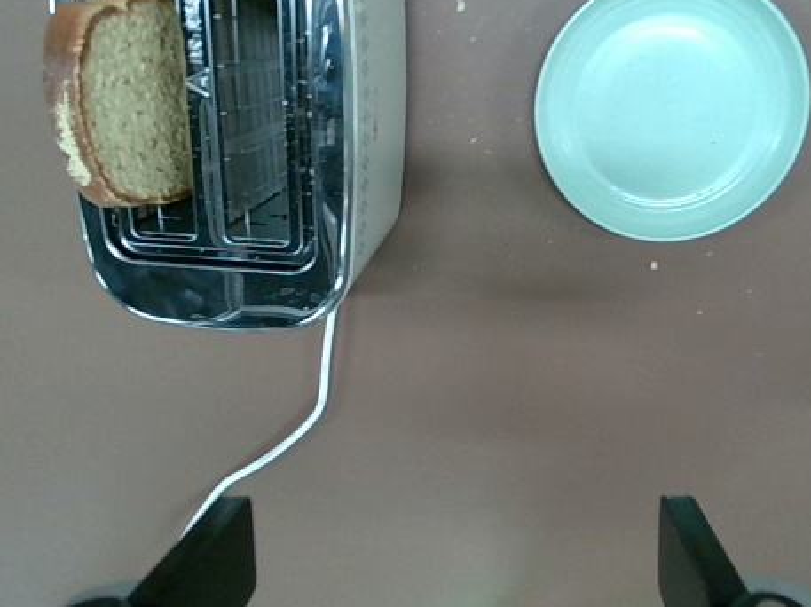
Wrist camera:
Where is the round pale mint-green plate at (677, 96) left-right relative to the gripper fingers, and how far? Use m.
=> 0.140 meters right
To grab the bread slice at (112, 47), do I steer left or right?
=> Left
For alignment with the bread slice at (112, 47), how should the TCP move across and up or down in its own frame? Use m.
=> 0.175 meters left / 0.144 meters up
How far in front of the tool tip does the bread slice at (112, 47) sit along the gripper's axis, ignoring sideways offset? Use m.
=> ~0.172 meters
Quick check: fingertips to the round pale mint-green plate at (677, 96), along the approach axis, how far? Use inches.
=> ~14.4 inches
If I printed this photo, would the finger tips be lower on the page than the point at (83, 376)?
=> Yes
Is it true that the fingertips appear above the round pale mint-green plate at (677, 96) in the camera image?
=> No
